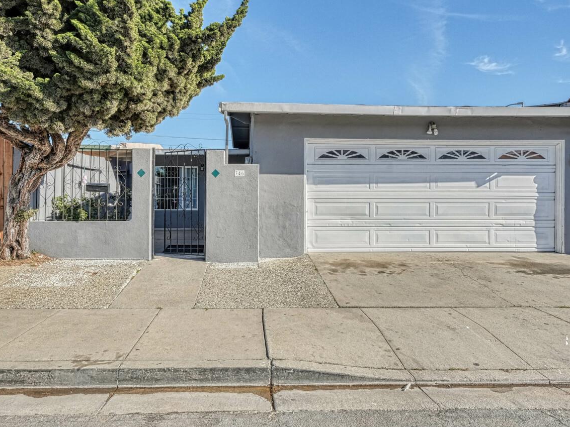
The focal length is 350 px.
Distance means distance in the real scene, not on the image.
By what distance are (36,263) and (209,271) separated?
319 centimetres

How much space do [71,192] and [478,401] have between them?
7624mm

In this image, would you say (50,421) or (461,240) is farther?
(461,240)

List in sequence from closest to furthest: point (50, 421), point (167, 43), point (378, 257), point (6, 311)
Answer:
point (50, 421) → point (6, 311) → point (167, 43) → point (378, 257)

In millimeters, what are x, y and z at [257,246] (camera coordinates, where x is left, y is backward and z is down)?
(549, -7094, 678)

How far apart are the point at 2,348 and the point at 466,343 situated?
476cm

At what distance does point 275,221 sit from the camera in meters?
7.59

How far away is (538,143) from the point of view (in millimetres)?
8210

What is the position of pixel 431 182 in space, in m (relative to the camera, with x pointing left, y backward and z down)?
(-3.44, -8.20, -0.73)

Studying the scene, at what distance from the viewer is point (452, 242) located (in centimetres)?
824

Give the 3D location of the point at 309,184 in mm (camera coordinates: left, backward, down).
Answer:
(-558, -8059, -678)

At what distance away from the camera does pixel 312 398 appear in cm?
298

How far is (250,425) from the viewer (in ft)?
8.46

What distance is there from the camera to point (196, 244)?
8.57 m

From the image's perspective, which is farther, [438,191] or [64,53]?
[438,191]

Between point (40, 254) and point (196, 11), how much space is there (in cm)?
546

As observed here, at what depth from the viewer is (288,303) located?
4.93 metres

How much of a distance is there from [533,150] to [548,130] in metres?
0.52

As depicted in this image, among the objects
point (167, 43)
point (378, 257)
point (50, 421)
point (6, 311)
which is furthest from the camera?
point (378, 257)

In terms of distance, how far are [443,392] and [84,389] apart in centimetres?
316

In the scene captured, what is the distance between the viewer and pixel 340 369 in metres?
3.24

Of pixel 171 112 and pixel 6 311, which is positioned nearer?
pixel 6 311

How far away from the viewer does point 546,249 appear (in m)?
8.33
